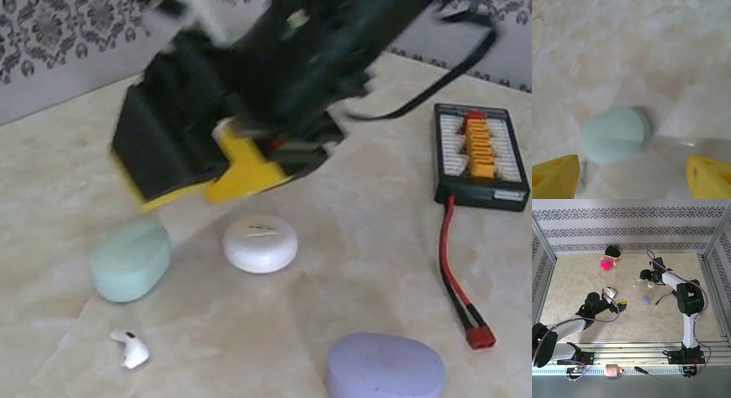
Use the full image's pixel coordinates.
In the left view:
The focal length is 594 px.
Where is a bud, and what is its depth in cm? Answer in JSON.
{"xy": [134, 354], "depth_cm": 32.1}
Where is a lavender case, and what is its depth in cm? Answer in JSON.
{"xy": [387, 374], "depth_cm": 29.1}
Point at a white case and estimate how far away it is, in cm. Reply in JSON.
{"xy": [261, 244], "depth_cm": 37.9}
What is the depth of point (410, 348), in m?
0.30
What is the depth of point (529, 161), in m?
0.50
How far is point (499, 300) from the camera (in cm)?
36.9
